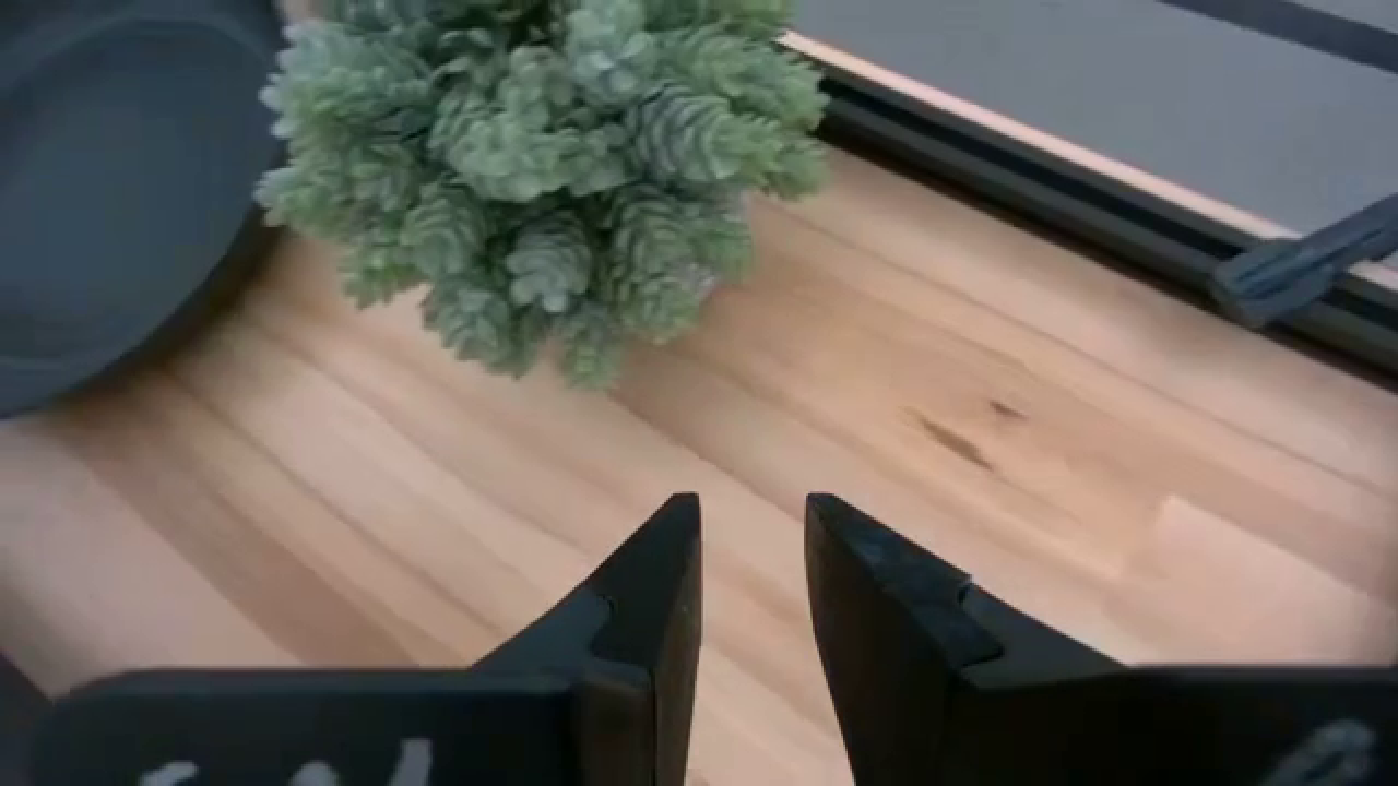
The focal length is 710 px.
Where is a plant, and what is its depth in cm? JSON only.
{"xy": [547, 151], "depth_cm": 15.2}
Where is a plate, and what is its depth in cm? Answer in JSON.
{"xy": [110, 197], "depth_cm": 33.5}
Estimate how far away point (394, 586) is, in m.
0.264
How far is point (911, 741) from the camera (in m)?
0.067
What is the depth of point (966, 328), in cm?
25.2
